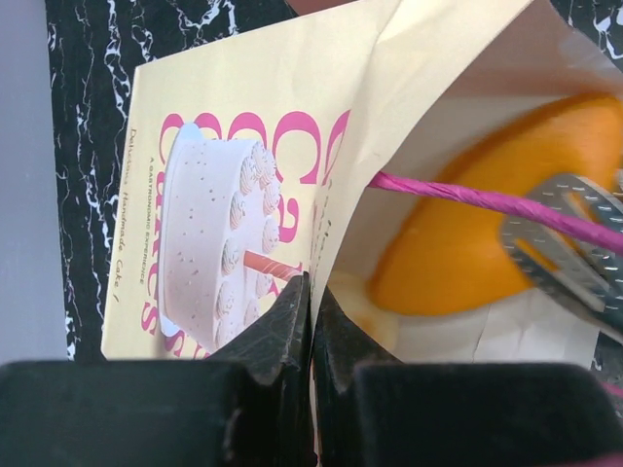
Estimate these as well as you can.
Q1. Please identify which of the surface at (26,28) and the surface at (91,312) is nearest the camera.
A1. the surface at (91,312)

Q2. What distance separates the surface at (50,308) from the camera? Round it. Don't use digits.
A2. fifty centimetres

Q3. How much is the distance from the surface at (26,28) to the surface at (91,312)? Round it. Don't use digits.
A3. thirty-nine centimetres

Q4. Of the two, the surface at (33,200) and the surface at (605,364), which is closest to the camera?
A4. the surface at (605,364)

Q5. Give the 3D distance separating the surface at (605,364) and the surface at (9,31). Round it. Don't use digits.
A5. seventy-one centimetres

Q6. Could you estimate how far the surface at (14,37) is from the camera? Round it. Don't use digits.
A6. fifty-three centimetres

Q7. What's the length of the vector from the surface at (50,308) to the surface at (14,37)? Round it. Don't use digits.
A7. thirty-five centimetres

